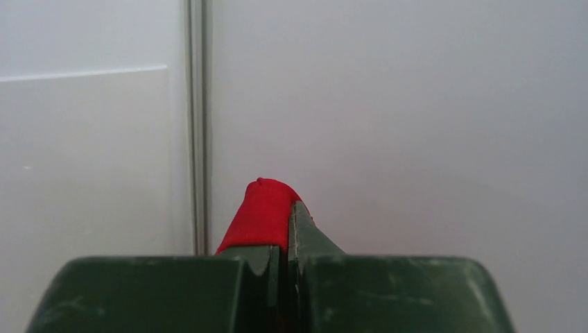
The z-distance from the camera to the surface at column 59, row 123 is 0.389 meters.
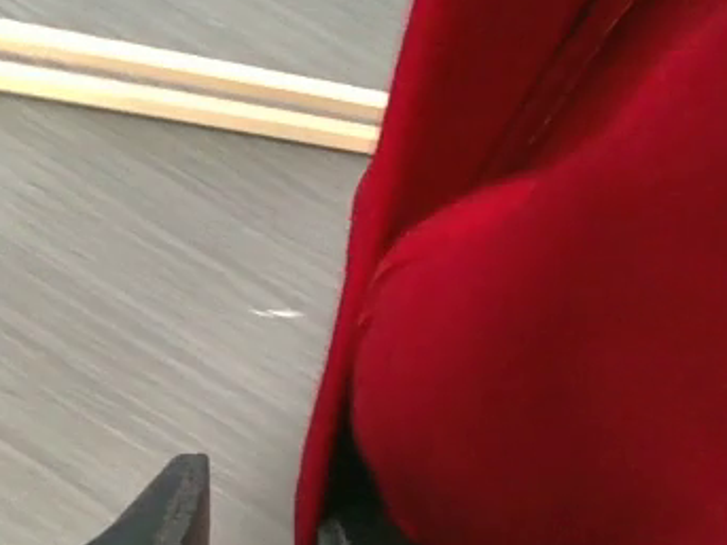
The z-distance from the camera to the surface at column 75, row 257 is 0.496 meters.
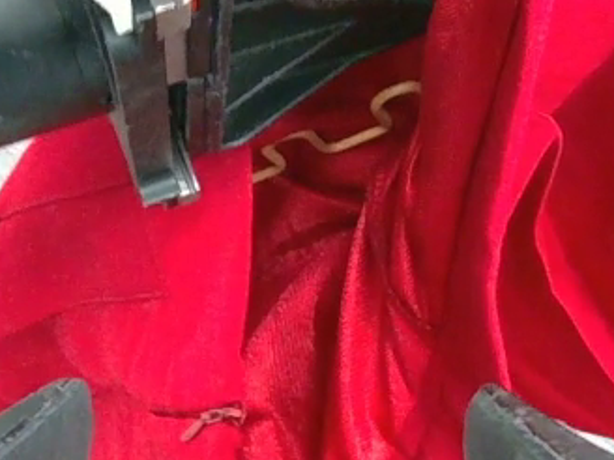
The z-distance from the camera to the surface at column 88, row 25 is 0.169 meters.
